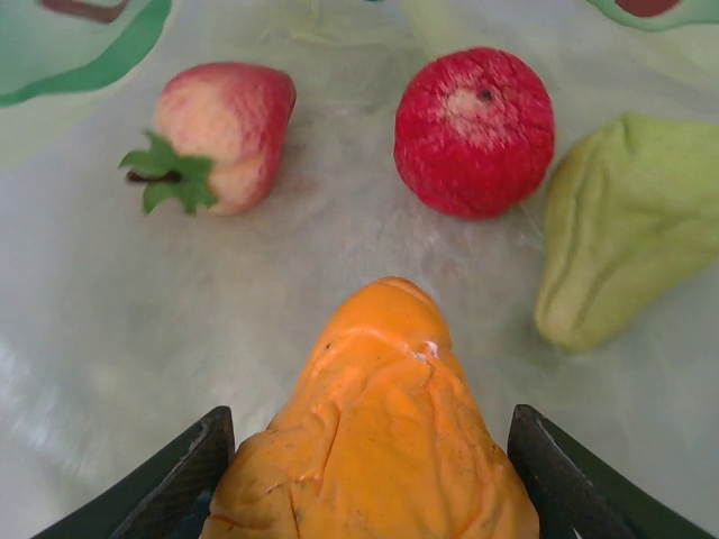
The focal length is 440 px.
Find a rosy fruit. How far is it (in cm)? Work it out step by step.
Position in the image: (475, 117)
Edges: (474, 48), (474, 217)
Apparent span = 217 − 48 = 169 px
True span ≈ 6.5 cm
Depth = focal length × true span ÷ apparent span = 440 × 6.5 ÷ 169 = 16.9 cm
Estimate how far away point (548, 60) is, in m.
0.25
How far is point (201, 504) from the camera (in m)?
0.08
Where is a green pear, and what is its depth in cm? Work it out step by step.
Position in the image: (633, 221)
Edges: (621, 330), (645, 115)
Apparent span = √((645 − 621)² + (330 − 115)²) = 216 px
True span ≈ 7.9 cm
Depth = focal length × true span ÷ apparent span = 440 × 7.9 ÷ 216 = 16.1 cm
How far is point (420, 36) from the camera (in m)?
0.26
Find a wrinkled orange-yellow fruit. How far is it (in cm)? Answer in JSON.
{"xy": [378, 448], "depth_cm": 7.4}
